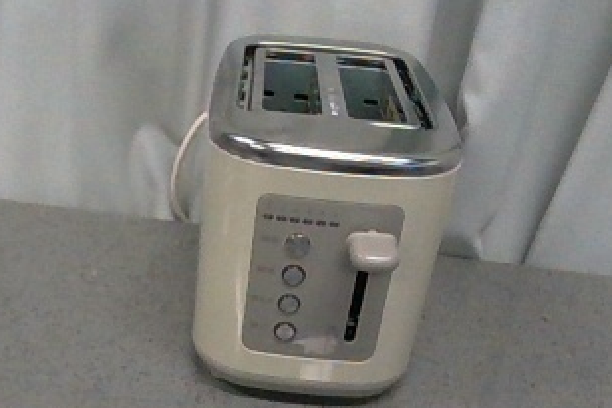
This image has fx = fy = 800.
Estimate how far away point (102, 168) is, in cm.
74.7
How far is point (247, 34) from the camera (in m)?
0.663
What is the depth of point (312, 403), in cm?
54.3
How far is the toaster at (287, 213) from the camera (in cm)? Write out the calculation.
Actual size ~ 14.2 cm
Edges: (203, 207), (442, 226)
Size in the image = sqrt((442 - 203)**2 + (226 - 207)**2) = 240 px
Distance = focal length * actual size / size in the image = 800 * 14.2 / 240 = 47.3 cm
